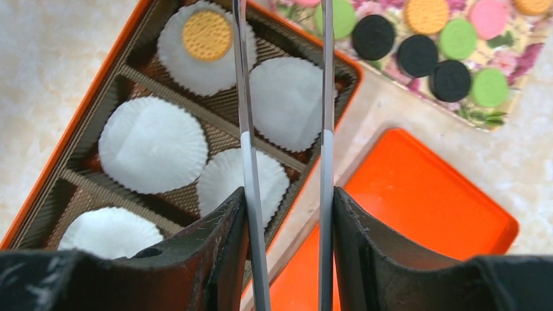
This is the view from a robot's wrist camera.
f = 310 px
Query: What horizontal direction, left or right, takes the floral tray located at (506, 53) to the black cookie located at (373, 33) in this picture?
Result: left
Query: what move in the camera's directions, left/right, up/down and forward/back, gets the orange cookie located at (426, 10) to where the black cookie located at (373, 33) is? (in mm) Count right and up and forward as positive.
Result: [-58, -28, -5]
